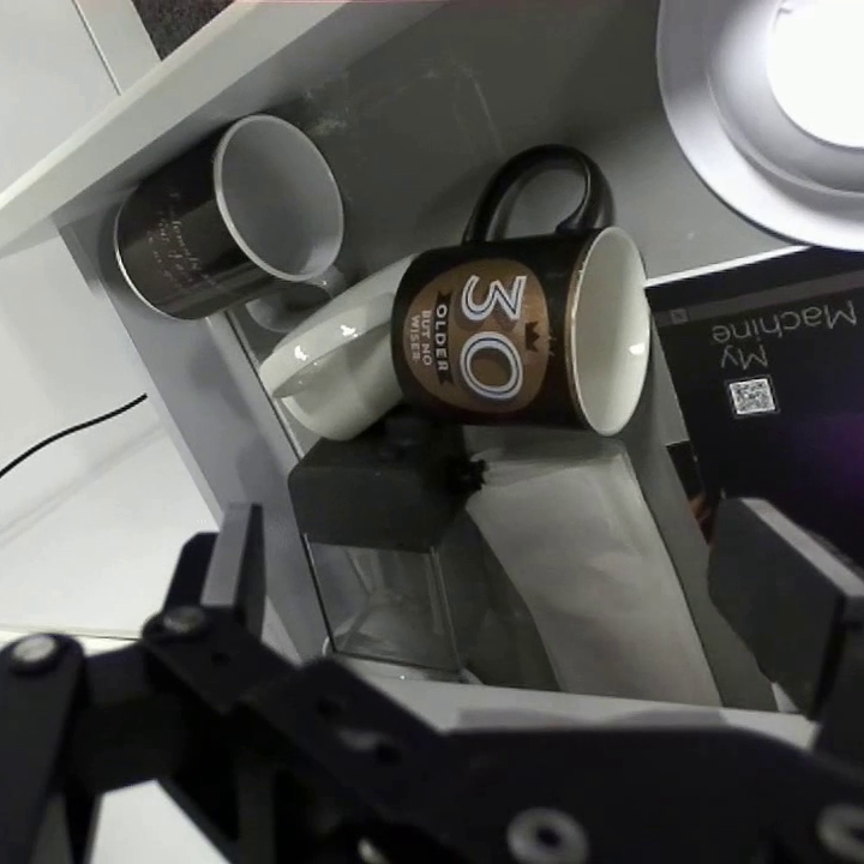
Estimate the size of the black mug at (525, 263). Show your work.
Actual size ≈ 12.9 cm
Endpoints: (512, 422), (536, 148)
Size in the image = √((536 - 512)² + (422 - 148)²) = 275 px
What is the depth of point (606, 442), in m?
0.427
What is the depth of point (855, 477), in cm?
36.6
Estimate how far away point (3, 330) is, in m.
1.120
